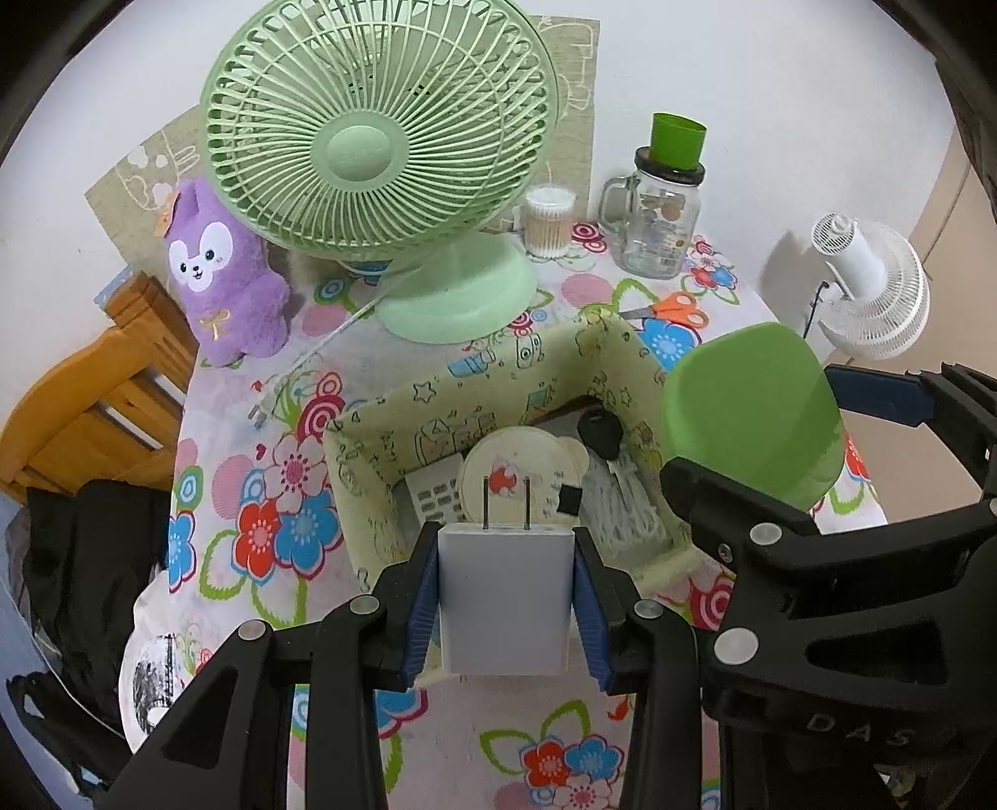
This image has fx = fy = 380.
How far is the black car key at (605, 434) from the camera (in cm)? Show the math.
Real span ~ 3.4 cm
Edge pixels: (581, 416), (620, 446)
Span in the image = sqrt((620 - 581)**2 + (446 - 416)**2) = 49 px
Distance from the camera = focal length * real span / span in the image = 380 * 3.4 / 49 = 26.4 cm
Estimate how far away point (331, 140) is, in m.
0.135
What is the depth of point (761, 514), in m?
0.071
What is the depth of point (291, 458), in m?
0.306
